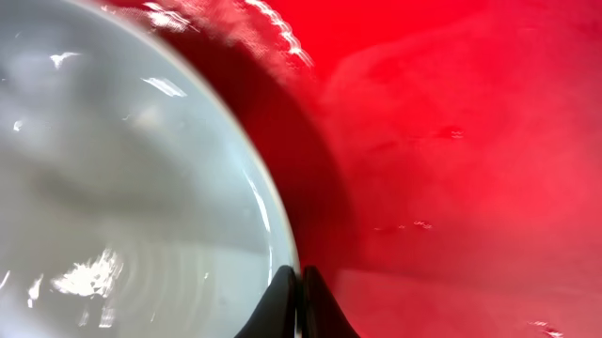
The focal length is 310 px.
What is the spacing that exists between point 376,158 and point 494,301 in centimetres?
5.8

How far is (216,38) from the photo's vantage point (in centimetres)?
9.7

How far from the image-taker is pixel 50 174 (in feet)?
0.345

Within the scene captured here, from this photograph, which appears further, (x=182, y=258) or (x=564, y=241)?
(x=182, y=258)

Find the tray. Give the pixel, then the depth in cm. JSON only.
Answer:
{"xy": [451, 141], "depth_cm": 8.7}

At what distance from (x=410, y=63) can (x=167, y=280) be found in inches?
4.24

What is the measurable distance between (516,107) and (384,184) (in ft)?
0.134

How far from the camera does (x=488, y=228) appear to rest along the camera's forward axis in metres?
0.090

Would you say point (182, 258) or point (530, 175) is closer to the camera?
point (530, 175)

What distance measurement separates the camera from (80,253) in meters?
0.111

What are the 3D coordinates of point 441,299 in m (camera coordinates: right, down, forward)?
(0.047, 0.043, 0.099)

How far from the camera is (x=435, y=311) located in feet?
0.328

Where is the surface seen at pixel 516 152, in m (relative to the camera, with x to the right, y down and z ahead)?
(0.060, -0.004, 0.083)

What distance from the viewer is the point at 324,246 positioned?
0.342 feet

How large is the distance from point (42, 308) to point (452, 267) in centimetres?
14.8

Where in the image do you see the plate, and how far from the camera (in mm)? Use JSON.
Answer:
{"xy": [132, 188], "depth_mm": 103}

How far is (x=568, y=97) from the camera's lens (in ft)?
0.253

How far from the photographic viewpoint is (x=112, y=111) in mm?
98
